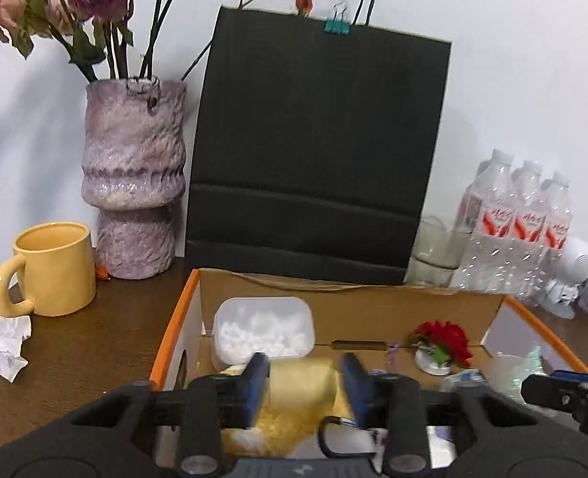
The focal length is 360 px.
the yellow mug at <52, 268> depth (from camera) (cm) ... 29.6
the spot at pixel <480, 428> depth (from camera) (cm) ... 6.3
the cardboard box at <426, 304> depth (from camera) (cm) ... 33.3
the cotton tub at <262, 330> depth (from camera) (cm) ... 22.9
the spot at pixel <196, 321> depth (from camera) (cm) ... 28.5
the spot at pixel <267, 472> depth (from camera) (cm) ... 5.4
